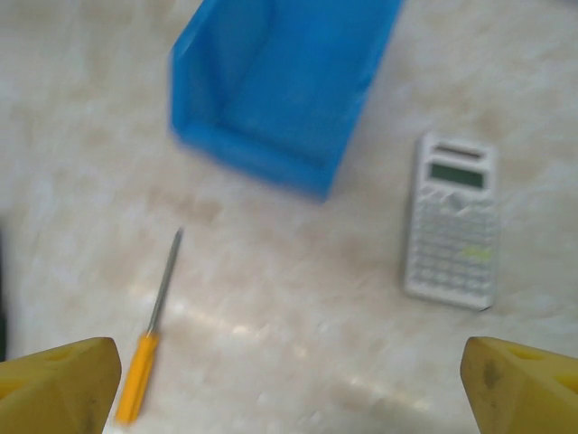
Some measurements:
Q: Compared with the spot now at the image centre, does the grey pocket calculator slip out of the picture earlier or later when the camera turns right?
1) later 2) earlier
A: 1
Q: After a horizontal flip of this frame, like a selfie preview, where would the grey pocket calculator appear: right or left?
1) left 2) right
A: 1
